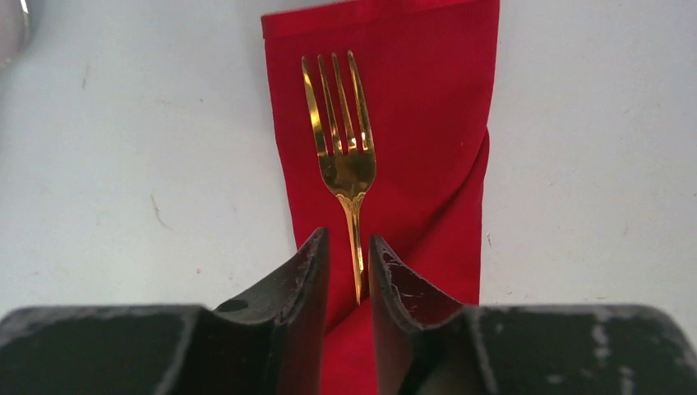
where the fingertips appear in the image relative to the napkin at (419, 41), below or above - Below.
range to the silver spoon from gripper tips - 0.188 m.
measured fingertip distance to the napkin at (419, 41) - 0.091 m.
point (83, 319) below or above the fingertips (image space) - Below.
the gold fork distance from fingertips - 0.035 m.
